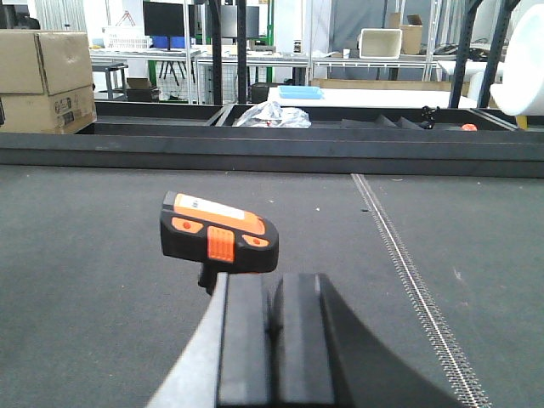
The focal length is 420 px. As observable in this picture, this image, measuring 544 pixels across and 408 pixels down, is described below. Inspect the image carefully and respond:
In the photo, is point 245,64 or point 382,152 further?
point 245,64

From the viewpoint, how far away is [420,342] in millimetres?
463

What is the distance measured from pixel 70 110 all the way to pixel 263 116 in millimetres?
723

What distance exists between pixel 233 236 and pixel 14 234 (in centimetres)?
51.6

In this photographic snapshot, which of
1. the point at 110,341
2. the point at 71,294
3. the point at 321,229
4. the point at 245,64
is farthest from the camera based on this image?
the point at 245,64

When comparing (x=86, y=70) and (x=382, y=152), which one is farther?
(x=86, y=70)

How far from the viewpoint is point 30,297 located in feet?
1.731

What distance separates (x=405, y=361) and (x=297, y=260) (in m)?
0.220

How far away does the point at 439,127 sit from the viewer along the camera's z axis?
5.742 ft

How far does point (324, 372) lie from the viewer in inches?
3.14

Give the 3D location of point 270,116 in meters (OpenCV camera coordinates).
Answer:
(0.006, -0.292, 1.619)

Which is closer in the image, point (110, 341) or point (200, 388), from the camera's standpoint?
point (200, 388)

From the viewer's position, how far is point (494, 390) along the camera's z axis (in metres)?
0.404

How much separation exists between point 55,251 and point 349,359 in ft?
2.118

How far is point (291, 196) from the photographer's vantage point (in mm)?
845

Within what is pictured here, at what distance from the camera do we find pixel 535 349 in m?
0.454

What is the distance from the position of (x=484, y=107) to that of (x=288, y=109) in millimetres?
1016

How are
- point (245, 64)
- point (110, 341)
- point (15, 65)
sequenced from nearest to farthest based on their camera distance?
1. point (110, 341)
2. point (15, 65)
3. point (245, 64)

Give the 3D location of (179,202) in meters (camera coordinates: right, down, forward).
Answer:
(-0.070, 0.008, 0.332)

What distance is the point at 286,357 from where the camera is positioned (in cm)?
8.2

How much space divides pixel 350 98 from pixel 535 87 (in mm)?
1040

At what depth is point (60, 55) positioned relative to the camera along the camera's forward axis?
3.326 feet

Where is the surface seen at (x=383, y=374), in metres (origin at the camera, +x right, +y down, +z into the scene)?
(0.021, 0.033, 0.077)
